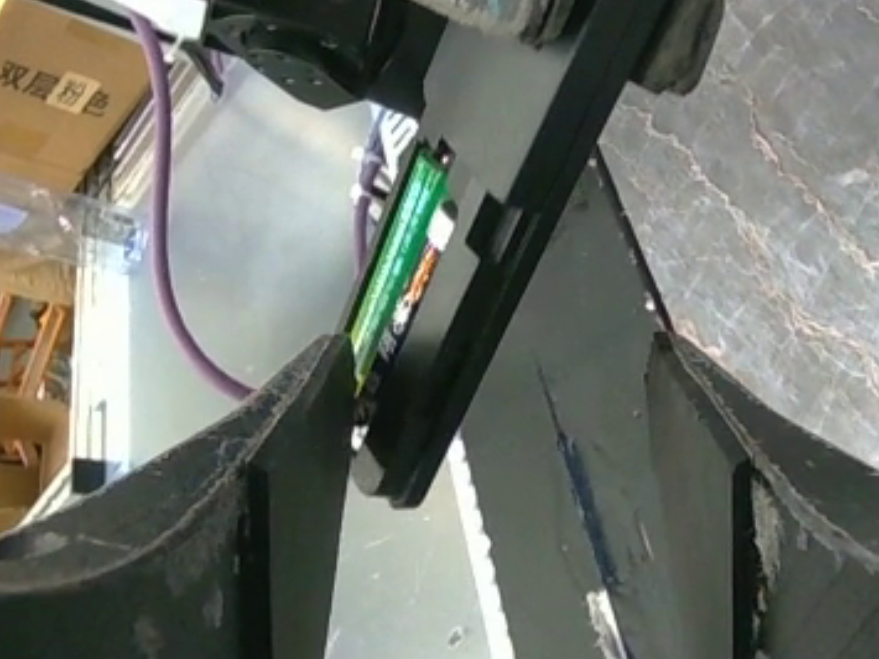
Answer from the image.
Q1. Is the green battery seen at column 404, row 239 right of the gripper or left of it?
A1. Left, I think.

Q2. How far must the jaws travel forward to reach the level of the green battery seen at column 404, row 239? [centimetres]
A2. 1.0 cm more.

